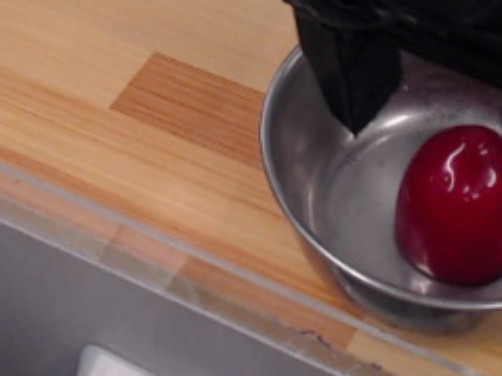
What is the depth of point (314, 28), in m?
0.340
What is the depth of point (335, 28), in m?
0.337
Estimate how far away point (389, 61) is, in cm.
37.3
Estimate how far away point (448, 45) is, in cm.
32.8
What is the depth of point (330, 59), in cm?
34.7
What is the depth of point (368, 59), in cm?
36.0
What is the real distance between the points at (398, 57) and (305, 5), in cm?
4.9
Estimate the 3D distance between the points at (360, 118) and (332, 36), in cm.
4.1
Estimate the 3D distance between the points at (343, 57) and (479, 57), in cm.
4.1
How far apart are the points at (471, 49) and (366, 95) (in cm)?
5.1
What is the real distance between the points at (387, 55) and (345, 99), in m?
0.021
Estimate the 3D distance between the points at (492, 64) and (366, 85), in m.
0.053
